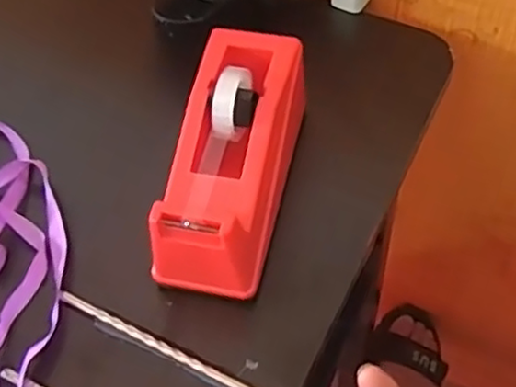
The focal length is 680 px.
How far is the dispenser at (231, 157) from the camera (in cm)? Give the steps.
Endpoints: (264, 33), (196, 292)
True size ≈ 15.8 cm
Apparent size = √((264 - 196)² + (292 - 33)²) = 268 px
Distance = focal length · true size / apparent size = 680 · 15.8 / 268 = 40.1 cm
